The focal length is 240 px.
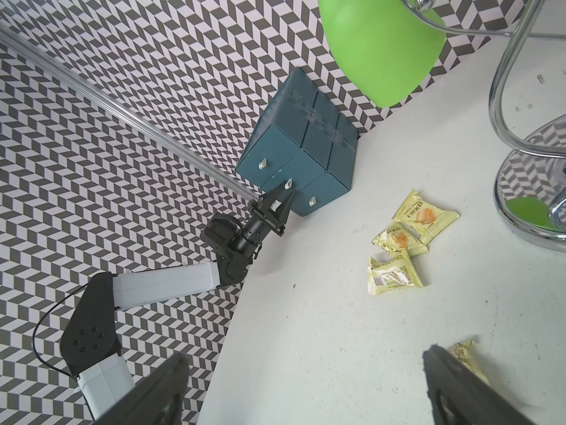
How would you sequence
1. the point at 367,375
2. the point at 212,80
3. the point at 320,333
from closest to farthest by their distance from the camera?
1. the point at 367,375
2. the point at 320,333
3. the point at 212,80

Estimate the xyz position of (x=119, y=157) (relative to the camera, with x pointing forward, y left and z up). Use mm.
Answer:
(806, 544, 170)

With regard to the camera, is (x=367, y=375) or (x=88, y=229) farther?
(x=88, y=229)

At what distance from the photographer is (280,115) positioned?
1.575 feet

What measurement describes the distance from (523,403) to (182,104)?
87.9 centimetres

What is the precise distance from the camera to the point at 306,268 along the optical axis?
0.515 metres

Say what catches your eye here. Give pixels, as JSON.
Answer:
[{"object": "lone yellow cookie", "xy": [467, 359]}]

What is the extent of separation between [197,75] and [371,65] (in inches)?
22.43

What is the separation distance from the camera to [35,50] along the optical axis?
2.347ft

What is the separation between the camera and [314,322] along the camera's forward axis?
0.414 m

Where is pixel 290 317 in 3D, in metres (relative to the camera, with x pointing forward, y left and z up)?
(0.475, -0.017, -0.200)

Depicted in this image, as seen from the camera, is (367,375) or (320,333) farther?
(320,333)

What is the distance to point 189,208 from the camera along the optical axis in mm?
903

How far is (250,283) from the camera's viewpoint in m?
0.717

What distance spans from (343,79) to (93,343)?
0.682m

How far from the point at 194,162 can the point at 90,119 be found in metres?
0.330

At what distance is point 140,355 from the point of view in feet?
2.226

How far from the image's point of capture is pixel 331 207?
55.5 cm
